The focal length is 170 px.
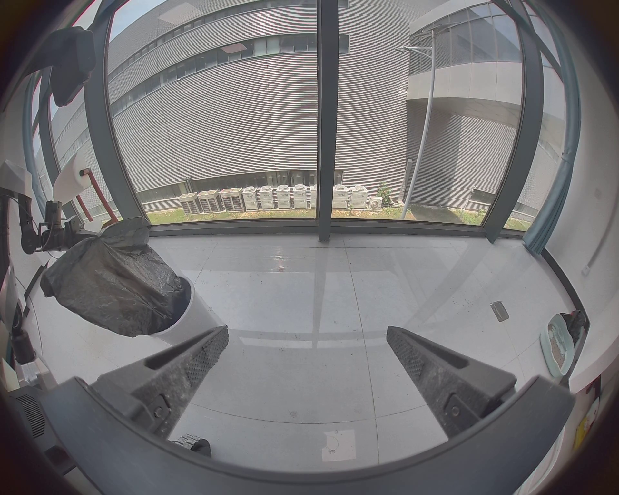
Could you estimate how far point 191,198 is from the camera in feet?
1.52

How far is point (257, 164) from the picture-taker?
0.40 metres

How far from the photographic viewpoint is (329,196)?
0.38 m

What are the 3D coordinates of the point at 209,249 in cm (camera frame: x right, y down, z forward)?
(-28.7, 0.4, 43.9)

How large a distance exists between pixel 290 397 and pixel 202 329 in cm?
16.8

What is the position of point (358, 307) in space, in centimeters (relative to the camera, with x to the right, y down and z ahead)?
(9.5, 11.6, 31.0)

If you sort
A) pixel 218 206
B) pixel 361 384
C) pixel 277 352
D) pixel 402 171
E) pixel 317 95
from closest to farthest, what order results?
pixel 361 384 < pixel 277 352 < pixel 317 95 < pixel 402 171 < pixel 218 206

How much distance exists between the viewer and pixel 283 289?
0.34 metres

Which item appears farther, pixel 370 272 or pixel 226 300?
pixel 370 272

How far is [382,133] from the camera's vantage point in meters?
0.35

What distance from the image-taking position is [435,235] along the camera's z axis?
0.48 m

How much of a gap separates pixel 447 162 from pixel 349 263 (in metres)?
0.42

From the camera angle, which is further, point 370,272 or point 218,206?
point 218,206

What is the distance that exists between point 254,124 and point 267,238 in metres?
0.30

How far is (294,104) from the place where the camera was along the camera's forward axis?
308 mm

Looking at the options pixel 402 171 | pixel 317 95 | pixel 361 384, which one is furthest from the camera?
pixel 402 171

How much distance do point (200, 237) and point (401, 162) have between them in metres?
0.64

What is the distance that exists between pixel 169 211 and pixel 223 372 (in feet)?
1.85

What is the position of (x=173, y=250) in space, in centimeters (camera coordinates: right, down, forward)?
(-42.5, 0.8, 43.7)

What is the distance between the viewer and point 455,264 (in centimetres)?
38.5

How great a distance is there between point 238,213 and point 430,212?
2.062 feet

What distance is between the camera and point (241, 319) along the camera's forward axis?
28.9cm
